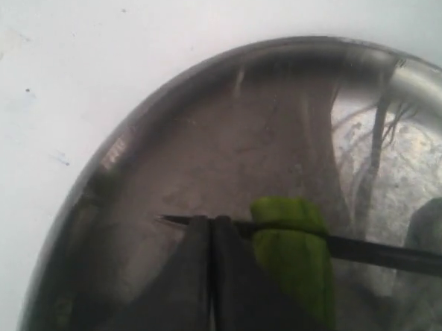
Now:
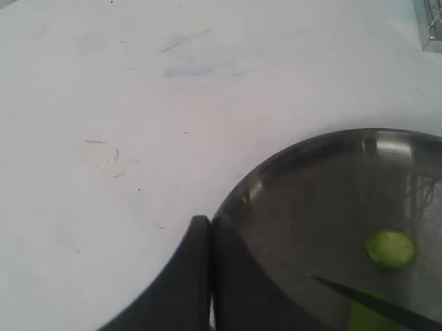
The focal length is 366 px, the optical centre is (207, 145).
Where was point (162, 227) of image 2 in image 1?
[66, 164]
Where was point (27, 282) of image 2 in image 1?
out of view
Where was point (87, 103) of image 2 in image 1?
out of view
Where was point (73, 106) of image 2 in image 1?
out of view
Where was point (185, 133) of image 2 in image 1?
[124, 16]
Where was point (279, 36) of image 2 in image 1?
out of view
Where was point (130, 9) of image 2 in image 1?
out of view
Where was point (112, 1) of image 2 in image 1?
out of view
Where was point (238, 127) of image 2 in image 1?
[210, 25]
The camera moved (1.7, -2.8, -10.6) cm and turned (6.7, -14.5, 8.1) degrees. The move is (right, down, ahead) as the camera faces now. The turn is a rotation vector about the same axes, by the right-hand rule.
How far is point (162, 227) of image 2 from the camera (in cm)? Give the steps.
Match in image 1: (66, 164)
Lens distortion: small
Without the rotation = (66, 164) rotated by (-6.7, 14.5, -8.1) degrees = (170, 218)
Disparity in y = 218 − 227 = -9 px, too small to triangulate
Depth ≈ 25.5 cm
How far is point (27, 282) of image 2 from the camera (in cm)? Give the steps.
Match in image 1: out of view, so can't triangulate
Depth ≈ 24.3 cm
